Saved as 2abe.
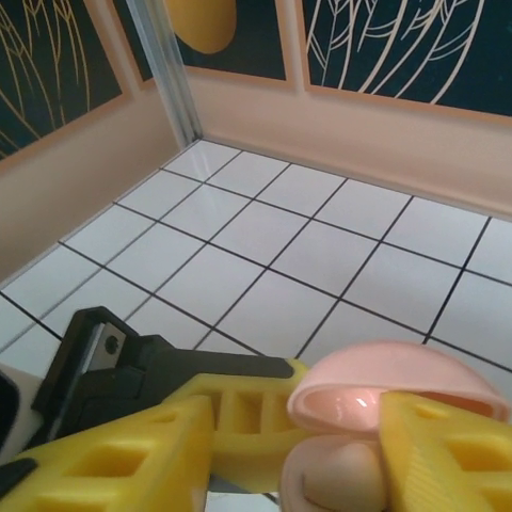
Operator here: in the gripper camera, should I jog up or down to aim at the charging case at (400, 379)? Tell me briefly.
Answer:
Head up to aim at the charging case at (400, 379).
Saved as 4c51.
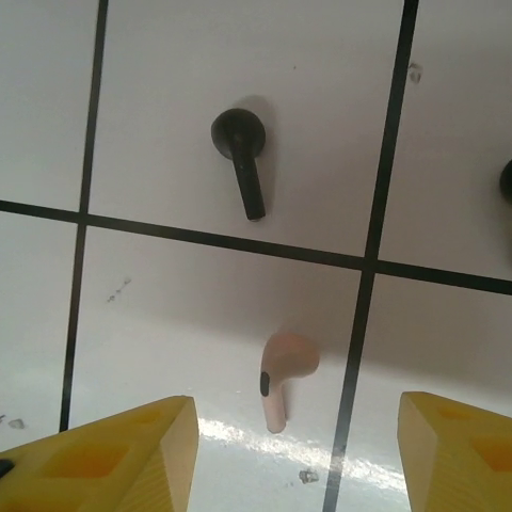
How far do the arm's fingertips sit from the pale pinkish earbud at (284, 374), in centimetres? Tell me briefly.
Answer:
Around 3.0 cm, I'd say.
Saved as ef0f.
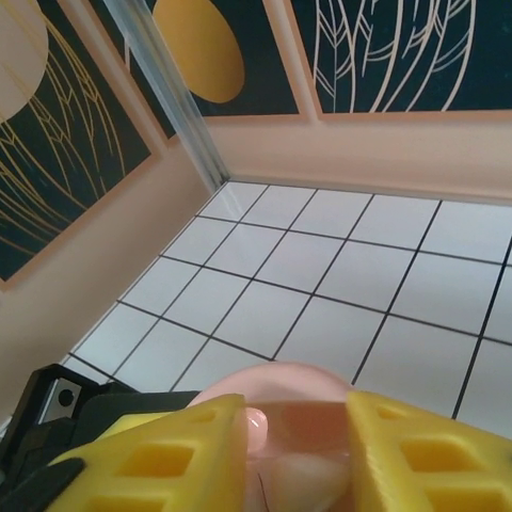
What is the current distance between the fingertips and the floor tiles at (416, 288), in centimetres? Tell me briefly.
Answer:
Looks like 42.0 cm.
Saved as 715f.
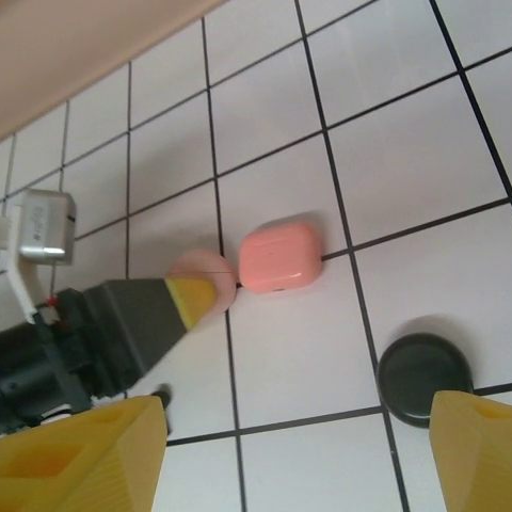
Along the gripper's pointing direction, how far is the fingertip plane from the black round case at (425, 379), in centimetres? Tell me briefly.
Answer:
10.1 cm.
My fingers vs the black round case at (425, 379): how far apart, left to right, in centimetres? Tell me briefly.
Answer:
Looks like 7.0 cm right.
